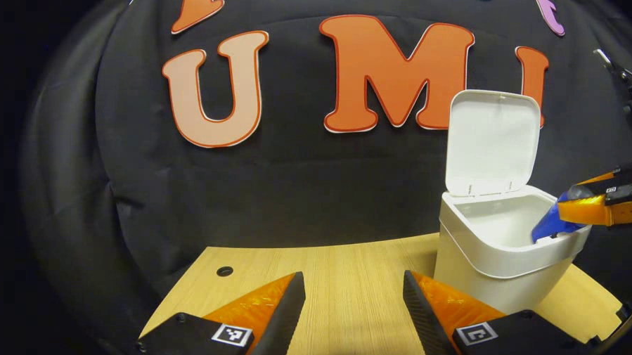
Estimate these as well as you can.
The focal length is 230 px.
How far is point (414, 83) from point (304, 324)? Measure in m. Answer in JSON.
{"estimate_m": 0.650}

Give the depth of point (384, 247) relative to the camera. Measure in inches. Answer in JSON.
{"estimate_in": 24.3}

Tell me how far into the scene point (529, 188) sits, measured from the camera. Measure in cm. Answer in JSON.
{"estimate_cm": 28.6}

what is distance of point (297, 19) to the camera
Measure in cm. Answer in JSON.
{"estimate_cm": 38.1}

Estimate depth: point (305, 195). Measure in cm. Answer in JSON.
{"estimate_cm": 57.6}

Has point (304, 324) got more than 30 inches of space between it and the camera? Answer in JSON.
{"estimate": false}

